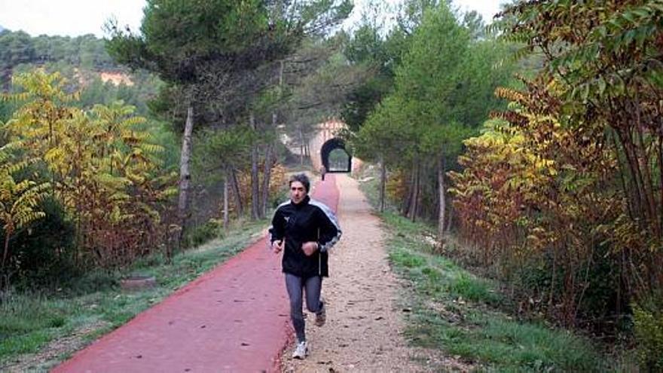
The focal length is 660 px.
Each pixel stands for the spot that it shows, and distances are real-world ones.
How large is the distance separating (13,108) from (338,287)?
15866 millimetres

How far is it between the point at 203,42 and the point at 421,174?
16348 mm

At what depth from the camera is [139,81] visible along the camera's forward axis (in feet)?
211

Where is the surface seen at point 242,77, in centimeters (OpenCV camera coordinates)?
(-265, -327, 1983)

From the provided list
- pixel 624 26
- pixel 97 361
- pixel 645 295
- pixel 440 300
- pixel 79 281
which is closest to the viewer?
pixel 624 26

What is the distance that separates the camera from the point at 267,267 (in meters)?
13.0

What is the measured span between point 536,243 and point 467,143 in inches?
249

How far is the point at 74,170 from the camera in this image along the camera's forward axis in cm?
1462

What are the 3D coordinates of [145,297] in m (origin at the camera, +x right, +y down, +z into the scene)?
(-2.96, 1.76, 10.55)

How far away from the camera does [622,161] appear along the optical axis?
8.48 m

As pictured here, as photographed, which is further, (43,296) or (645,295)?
(43,296)

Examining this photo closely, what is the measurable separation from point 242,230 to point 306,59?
8141 millimetres

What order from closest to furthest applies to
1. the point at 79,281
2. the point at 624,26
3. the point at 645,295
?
1. the point at 624,26
2. the point at 645,295
3. the point at 79,281

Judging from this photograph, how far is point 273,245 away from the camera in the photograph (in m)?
6.33

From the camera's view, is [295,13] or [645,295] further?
[295,13]

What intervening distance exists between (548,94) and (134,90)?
5443 centimetres

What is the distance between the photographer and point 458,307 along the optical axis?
9.85 m

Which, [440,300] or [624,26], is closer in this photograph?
[624,26]

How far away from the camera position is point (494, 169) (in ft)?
50.6

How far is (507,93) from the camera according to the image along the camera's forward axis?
402 inches

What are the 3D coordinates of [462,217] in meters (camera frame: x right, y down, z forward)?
(3.86, 0.91, 19.56)

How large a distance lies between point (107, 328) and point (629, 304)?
21.0 feet

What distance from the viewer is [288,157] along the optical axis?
72562mm
